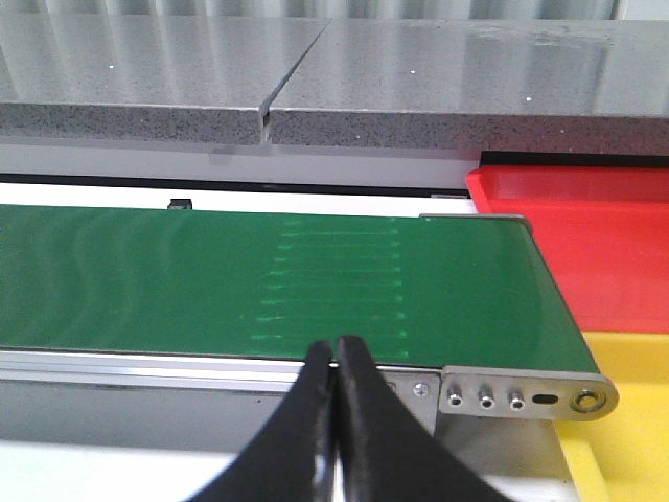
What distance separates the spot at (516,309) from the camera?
Close to 28 cm.
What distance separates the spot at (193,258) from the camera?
Close to 33 cm.
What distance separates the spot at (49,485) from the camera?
Close to 27 cm.
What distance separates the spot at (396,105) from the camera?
Close to 52 cm.
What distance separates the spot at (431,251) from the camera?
Close to 33 cm.
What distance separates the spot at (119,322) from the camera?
Close to 28 cm.
